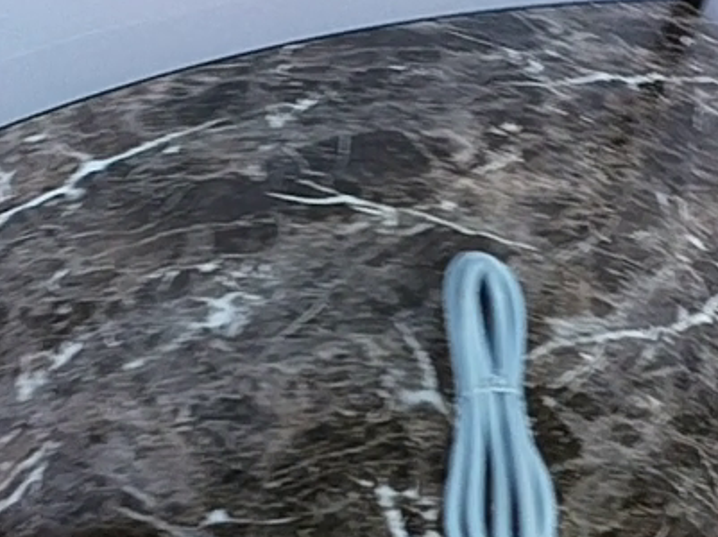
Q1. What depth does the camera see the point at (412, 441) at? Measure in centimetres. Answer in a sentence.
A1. The distance from the camera to the point at (412, 441) is 29.0 cm.

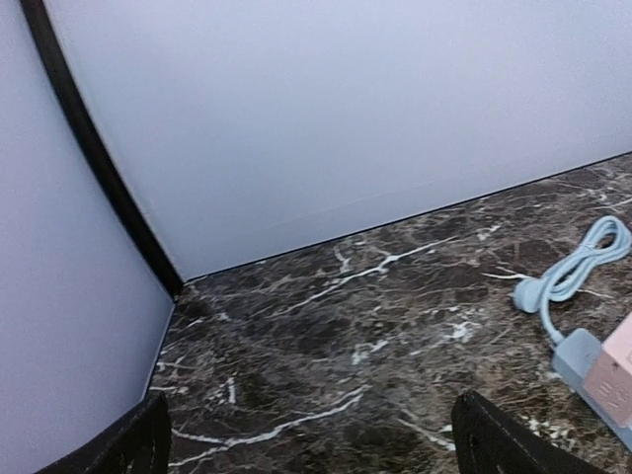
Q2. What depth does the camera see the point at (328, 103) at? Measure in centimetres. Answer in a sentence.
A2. The distance from the camera to the point at (328, 103) is 46.9 cm.

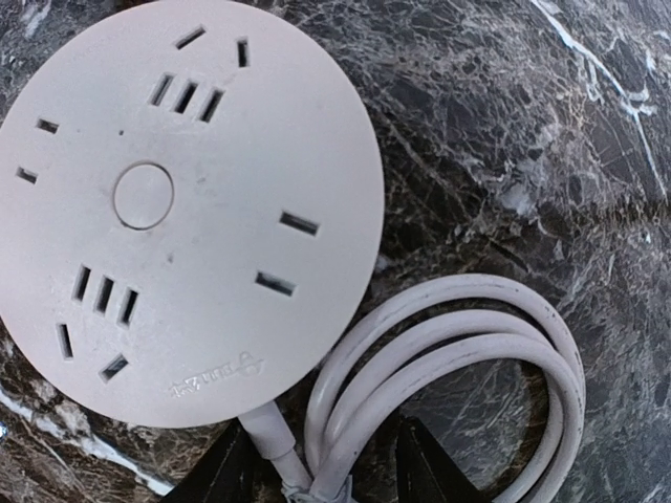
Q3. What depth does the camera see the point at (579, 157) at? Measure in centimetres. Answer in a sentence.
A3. The distance from the camera to the point at (579, 157) is 10.9 cm.

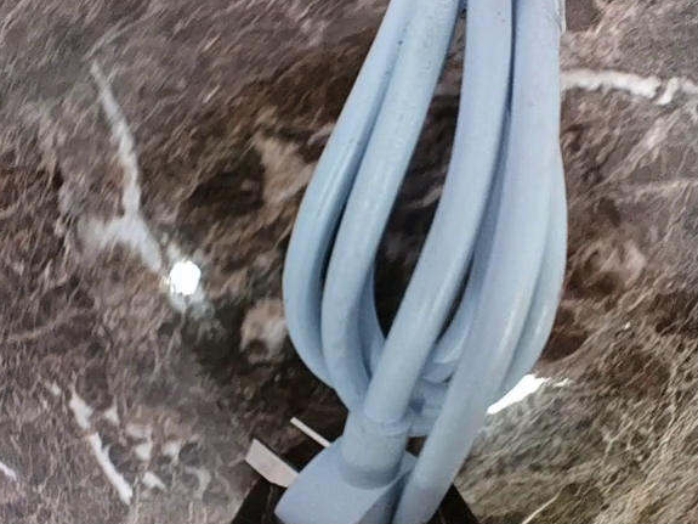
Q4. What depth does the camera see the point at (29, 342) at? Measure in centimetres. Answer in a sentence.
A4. The distance from the camera to the point at (29, 342) is 9.8 cm.

